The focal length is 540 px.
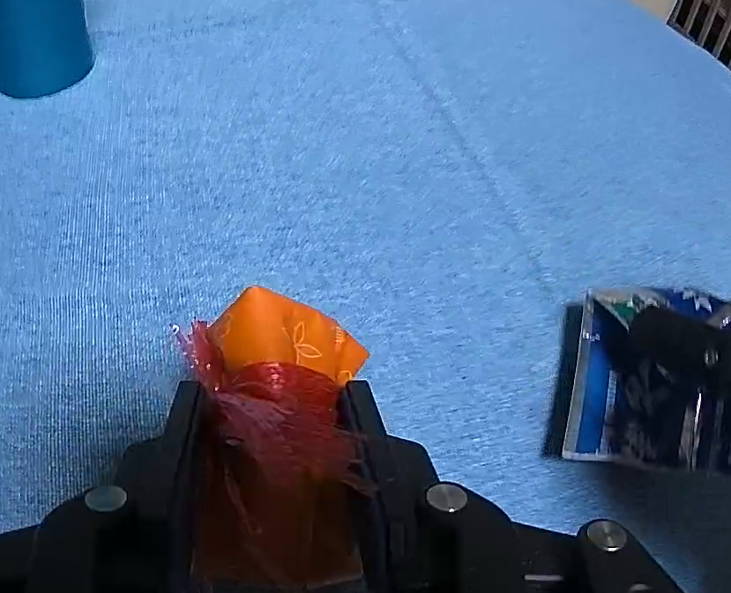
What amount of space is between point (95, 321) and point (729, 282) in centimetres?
32.1

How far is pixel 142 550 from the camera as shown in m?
0.068

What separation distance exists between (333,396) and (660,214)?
255mm

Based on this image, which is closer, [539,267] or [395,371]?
[395,371]

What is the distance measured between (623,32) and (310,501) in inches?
21.53

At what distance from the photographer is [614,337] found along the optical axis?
0.630 feet

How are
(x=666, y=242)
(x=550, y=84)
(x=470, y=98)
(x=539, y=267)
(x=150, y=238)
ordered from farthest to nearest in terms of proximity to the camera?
(x=550, y=84) → (x=470, y=98) → (x=666, y=242) → (x=539, y=267) → (x=150, y=238)

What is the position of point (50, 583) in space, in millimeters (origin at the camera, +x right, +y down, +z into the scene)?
(-38, 38, 53)

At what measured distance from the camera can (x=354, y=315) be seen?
206 millimetres

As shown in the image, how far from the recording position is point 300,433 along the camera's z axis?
0.334ft

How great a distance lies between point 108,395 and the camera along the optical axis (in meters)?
0.167

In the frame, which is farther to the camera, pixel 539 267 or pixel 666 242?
pixel 666 242

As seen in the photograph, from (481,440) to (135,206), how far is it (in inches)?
6.68

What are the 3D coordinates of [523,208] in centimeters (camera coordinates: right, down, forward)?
(8.0, -4.2, 26.1)

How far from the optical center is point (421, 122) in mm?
288

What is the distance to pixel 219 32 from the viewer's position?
0.319m

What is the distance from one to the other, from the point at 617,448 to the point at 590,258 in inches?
4.06

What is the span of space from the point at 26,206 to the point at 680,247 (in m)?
0.338

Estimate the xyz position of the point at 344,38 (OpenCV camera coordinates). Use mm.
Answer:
(-9, -172, 336)

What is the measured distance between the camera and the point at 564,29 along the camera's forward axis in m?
0.423

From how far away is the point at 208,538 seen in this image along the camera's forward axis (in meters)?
0.101

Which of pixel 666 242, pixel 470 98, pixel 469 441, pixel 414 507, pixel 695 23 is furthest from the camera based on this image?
pixel 695 23

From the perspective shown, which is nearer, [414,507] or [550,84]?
[414,507]
